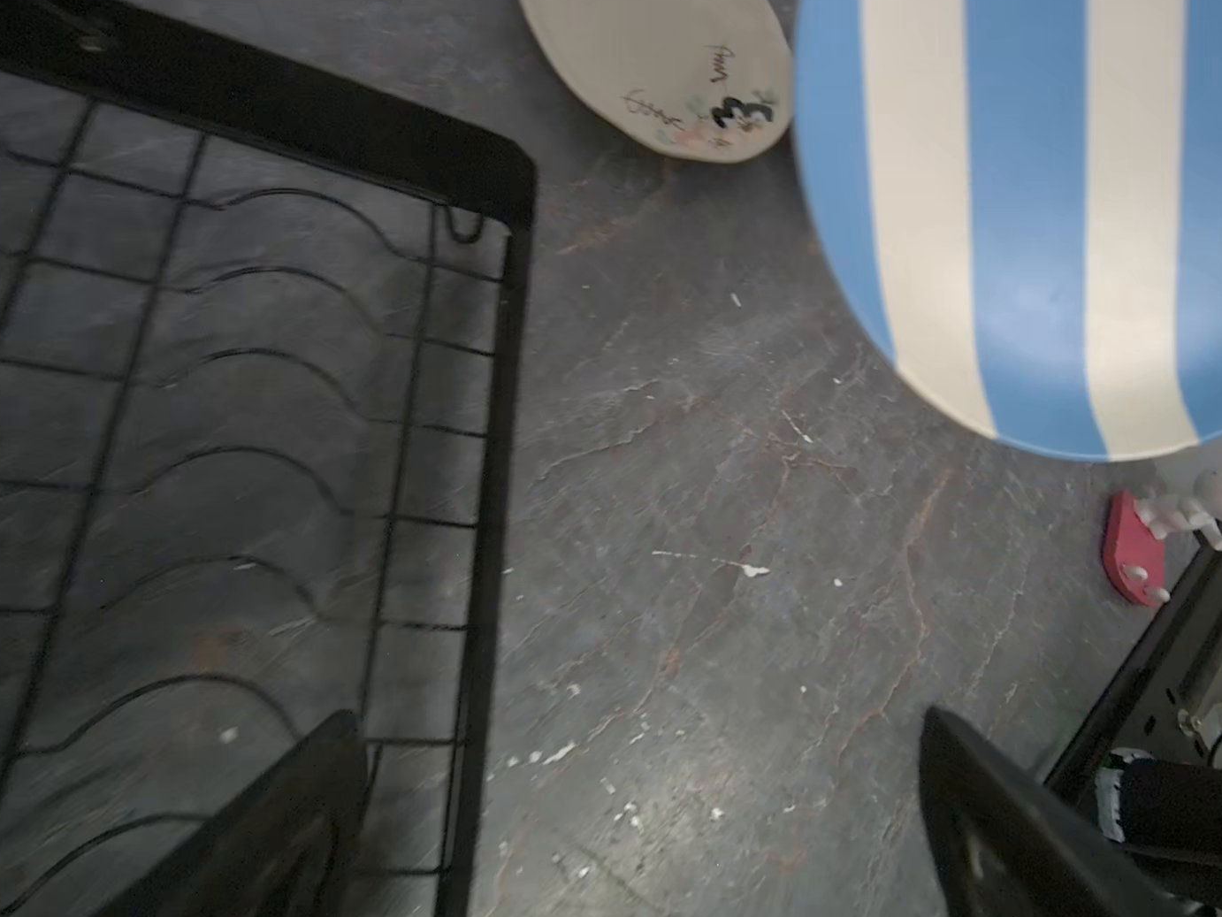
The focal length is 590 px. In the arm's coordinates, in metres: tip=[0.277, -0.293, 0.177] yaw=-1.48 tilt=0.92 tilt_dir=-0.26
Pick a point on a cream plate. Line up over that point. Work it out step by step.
Cream plate: at (654, 26)
Spot straight below the gripper: (464, 690)
Offset right in the picture: about 0.084 m
Offset up in the picture: about 0.377 m
Picture right, in the arm's axes = (cos(yaw), sin(yaw)) = (cos(-1.48), sin(-1.48)) = (0.091, -0.996)
Picture up, in the arm's axes = (-sin(yaw), cos(yaw)) = (0.996, 0.091)
Move = offset right * picture right + offset up * picture up = 0.084 * (0.091, -0.996) + 0.377 * (0.996, 0.091) = (0.383, -0.049) m
Goal = tip + move = (0.277, -0.293) + (0.383, -0.049) = (0.660, -0.342) m
Distance to move = sqrt(0.383^2 + (-0.049)^2) = 0.386 m
Lined up before moving (within 0.02 m)? 0.386 >= 0.02, so no
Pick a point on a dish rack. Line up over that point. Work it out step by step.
Dish rack: at (165, 266)
Spot straight below the gripper: (464, 690)
Offset right in the picture: about -0.131 m
Offset up in the picture: about 0.148 m
Picture right, in the arm's axes = (cos(yaw), sin(yaw)) = (cos(-1.48), sin(-1.48)) = (0.091, -0.996)
Picture up, in the arm's axes = (-sin(yaw), cos(yaw)) = (0.996, 0.091)
Move = offset right * picture right + offset up * picture up = -0.131 * (0.091, -0.996) + 0.148 * (0.996, 0.091) = (0.135, 0.144) m
Goal = tip + move = (0.277, -0.293) + (0.135, 0.144) = (0.412, -0.149) m
Distance to move = sqrt(0.135^2 + 0.144^2) = 0.197 m
Lined up before moving (within 0.02 m)? 0.197 >= 0.02, so no
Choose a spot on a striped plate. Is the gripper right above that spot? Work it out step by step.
Striped plate: at (1132, 171)
Spot straight below the gripper: (464, 690)
Offset right in the picture: about 0.152 m
Offset up in the picture: about 0.140 m
Picture right, in the arm's axes = (cos(yaw), sin(yaw)) = (cos(-1.48), sin(-1.48)) = (0.091, -0.996)
Picture up, in the arm's axes = (-sin(yaw), cos(yaw)) = (0.996, 0.091)
Move = offset right * picture right + offset up * picture up = 0.152 * (0.091, -0.996) + 0.140 * (0.996, 0.091) = (0.153, -0.139) m
Goal = tip + move = (0.277, -0.293) + (0.153, -0.139) = (0.430, -0.432) m
Distance to move = sqrt(0.153^2 + (-0.139)^2) = 0.207 m
Lined up (within 0.02 m)? 0.207 >= 0.02, so no
